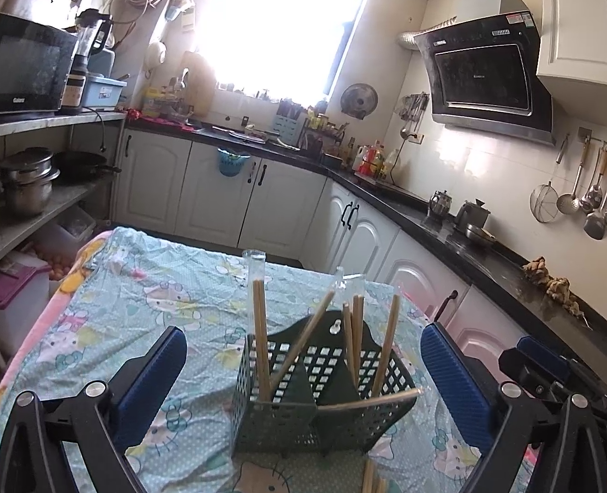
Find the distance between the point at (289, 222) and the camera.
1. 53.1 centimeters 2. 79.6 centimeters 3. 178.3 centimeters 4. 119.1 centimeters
3.
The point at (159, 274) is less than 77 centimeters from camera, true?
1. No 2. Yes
2.
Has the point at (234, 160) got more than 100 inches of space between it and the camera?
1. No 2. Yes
1.
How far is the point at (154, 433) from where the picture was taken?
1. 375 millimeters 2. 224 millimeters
2.
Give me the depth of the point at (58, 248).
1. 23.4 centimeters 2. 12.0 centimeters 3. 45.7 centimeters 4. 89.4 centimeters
4.
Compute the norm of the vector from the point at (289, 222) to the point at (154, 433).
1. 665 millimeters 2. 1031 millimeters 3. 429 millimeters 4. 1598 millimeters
4.
